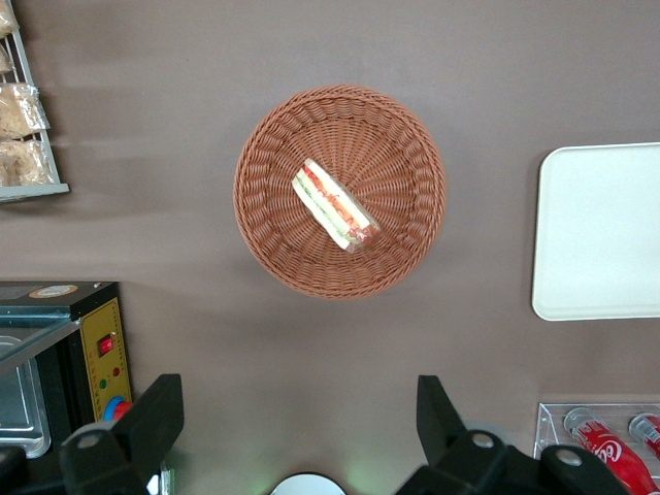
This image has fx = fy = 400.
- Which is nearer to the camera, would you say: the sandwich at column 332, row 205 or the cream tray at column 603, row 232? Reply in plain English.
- Out of the sandwich at column 332, row 205 and the cream tray at column 603, row 232, closest to the camera is the sandwich.
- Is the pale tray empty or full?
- It's empty.
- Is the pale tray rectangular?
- Yes, with rounded corners.
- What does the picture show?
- A grey tabletop seen from above, with a wrapped sandwich in a round wicker basket, a pale tray, a black and yellow appliance, red bottles or cans in a clear container, and a rack of packaged food.
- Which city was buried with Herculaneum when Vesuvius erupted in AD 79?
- Pompeii was buried in the same eruption.
